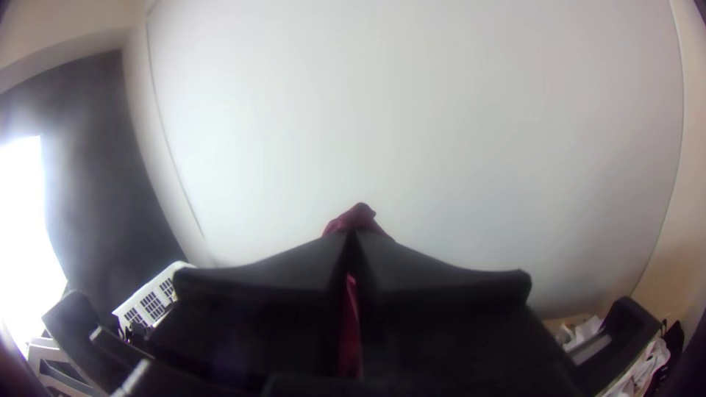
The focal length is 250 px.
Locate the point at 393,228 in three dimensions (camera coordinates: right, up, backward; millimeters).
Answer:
(95, -145, -597)

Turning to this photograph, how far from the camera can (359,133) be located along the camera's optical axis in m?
0.542

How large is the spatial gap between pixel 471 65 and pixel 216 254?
1.339 meters

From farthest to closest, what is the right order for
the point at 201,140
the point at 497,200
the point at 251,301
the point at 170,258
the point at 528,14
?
the point at 170,258, the point at 201,140, the point at 497,200, the point at 528,14, the point at 251,301

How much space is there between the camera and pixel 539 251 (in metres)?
0.457

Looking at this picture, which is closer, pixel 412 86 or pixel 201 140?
pixel 412 86

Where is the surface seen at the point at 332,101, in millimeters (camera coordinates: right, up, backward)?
(-46, 146, -540)

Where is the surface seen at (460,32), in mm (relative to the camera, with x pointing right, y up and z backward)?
(195, 248, -382)

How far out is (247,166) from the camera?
74.0 cm

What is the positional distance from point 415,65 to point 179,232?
1.637 metres

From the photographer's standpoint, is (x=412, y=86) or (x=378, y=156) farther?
(x=378, y=156)

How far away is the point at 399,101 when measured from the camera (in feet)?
1.576

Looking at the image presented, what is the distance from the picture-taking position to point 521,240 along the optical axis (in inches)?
18.48

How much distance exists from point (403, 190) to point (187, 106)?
0.819 meters

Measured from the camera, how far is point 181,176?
0.994 meters

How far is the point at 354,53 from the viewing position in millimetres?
479

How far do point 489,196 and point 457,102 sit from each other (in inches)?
8.11

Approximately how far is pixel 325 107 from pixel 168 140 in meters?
0.881

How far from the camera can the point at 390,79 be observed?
1.548 ft

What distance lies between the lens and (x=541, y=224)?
17.23 inches

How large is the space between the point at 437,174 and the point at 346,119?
228mm

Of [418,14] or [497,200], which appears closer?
[418,14]

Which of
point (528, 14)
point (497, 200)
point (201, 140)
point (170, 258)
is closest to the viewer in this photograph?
point (528, 14)
